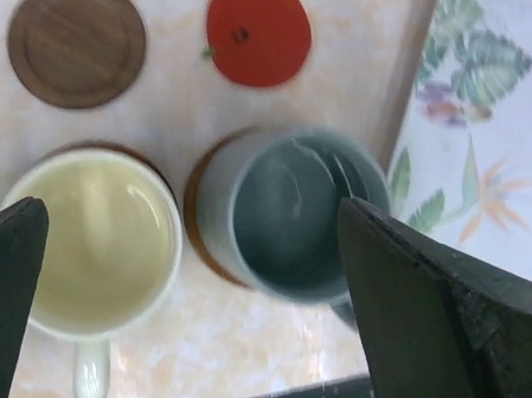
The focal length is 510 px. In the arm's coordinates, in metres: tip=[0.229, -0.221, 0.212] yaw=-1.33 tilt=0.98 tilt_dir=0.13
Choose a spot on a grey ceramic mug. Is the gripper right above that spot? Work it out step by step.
Grey ceramic mug: at (277, 179)
Spot straight below the gripper: (155, 204)
Error right in the picture ≈ 0.087 m
Error up in the picture ≈ 0.016 m
Picture right, in the arm's axes = (cos(yaw), sin(yaw)) = (cos(-1.33), sin(-1.33)) = (0.238, -0.971)
Picture up, in the arm's axes = (-sin(yaw), cos(yaw)) = (0.971, 0.238)
Move = error right * picture right + error up * picture up = 0.087 * (0.238, -0.971) + 0.016 * (0.971, 0.238) = (0.036, -0.081) m
New position = tip + move = (0.229, -0.221) + (0.036, -0.081) = (0.265, -0.302) m
Distance to move = sqrt(0.036^2 + (-0.081)^2) = 0.089 m
Lined up (within 0.02 m)? 0.089 >= 0.02, so no
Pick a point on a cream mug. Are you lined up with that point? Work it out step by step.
Cream mug: at (114, 236)
Spot straight below the gripper: (155, 204)
Error right in the picture ≈ -0.020 m
Error up in the picture ≈ -0.018 m
Picture right, in the arm's axes = (cos(yaw), sin(yaw)) = (cos(-1.33), sin(-1.33)) = (0.238, -0.971)
Picture up, in the arm's axes = (-sin(yaw), cos(yaw)) = (0.971, 0.238)
Move = error right * picture right + error up * picture up = -0.020 * (0.238, -0.971) + (-0.018) * (0.971, 0.238) = (-0.022, 0.015) m
New position = tip + move = (0.229, -0.221) + (-0.022, 0.015) = (0.207, -0.206) m
Distance to move = sqrt((-0.022)^2 + 0.015^2) = 0.027 m
Lined up (within 0.02 m)? 0.027 >= 0.02, so no
